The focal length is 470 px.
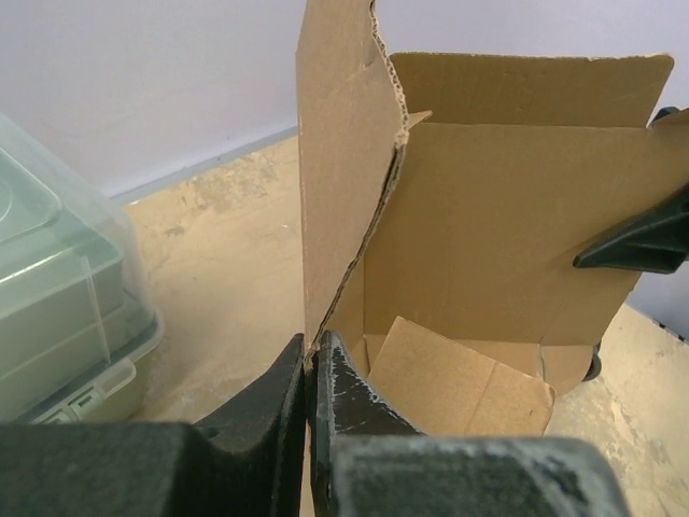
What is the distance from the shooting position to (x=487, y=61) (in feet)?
0.89

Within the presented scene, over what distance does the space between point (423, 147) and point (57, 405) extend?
0.903 feet

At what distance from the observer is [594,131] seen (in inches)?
11.81

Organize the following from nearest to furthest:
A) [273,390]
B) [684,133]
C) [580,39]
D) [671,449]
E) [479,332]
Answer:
[273,390] → [684,133] → [479,332] → [671,449] → [580,39]

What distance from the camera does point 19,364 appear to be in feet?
0.80

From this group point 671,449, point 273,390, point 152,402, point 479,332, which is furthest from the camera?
point 671,449

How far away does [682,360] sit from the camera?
0.62m

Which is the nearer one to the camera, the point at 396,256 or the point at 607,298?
the point at 396,256

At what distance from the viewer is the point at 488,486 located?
32 millimetres

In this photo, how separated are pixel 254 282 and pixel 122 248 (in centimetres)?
26.5

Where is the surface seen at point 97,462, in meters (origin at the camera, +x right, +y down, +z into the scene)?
(-0.018, 0.015, 0.033)

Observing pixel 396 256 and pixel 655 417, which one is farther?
pixel 655 417

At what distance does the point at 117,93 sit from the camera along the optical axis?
513mm

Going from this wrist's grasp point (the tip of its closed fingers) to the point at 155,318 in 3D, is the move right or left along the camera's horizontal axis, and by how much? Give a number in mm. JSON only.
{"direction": "left", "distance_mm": 127}

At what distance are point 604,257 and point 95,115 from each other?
522mm

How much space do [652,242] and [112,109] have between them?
21.45 inches

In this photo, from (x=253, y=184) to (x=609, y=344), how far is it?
0.53 meters

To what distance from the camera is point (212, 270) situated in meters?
0.52

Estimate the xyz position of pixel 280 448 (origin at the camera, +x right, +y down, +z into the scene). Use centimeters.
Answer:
(-0.9, 2.7, 6.5)

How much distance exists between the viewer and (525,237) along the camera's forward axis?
359 millimetres

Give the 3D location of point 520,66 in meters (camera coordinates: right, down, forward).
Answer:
(0.104, -0.113, 0.273)

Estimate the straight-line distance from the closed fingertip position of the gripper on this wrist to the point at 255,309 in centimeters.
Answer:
36.4

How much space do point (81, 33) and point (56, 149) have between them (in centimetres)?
12.2

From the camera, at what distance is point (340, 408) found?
0.09 metres

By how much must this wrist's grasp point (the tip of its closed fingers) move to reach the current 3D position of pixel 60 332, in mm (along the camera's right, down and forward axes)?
(-150, 16, 107)

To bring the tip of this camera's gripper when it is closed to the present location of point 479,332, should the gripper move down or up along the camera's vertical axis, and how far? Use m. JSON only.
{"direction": "down", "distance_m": 0.044}
